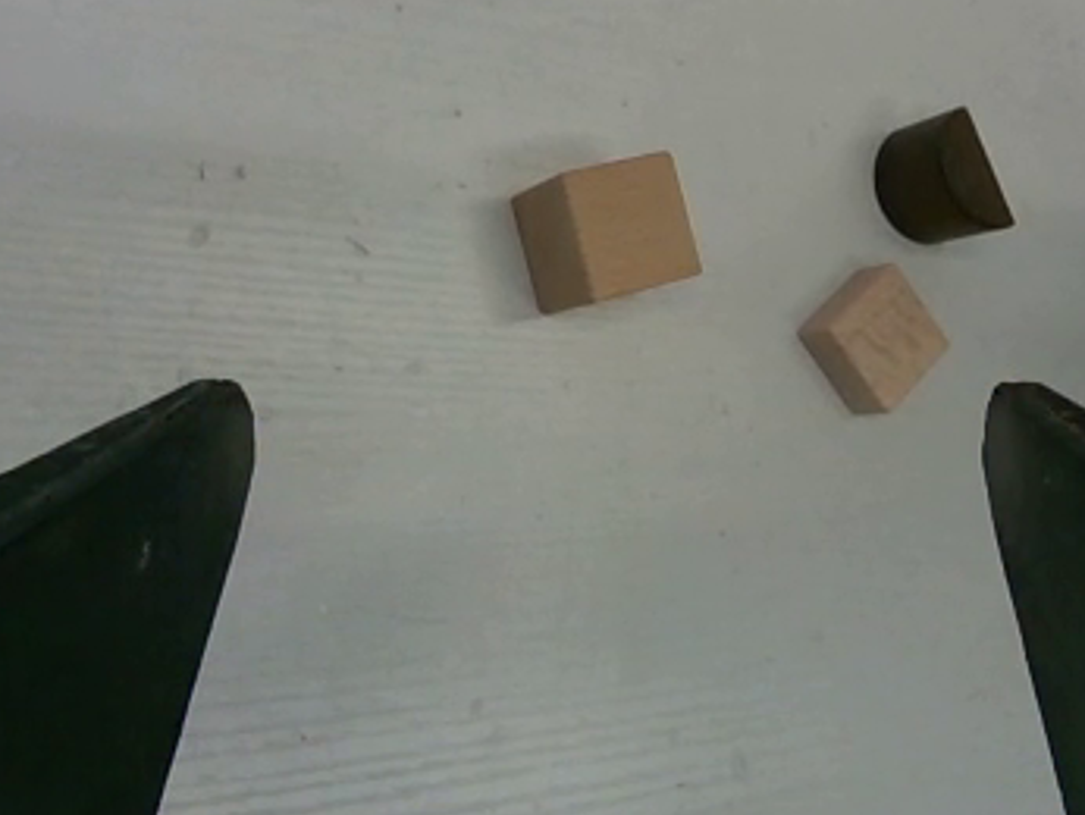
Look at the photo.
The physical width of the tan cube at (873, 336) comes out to 3 centimeters.
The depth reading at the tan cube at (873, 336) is 33 centimeters.
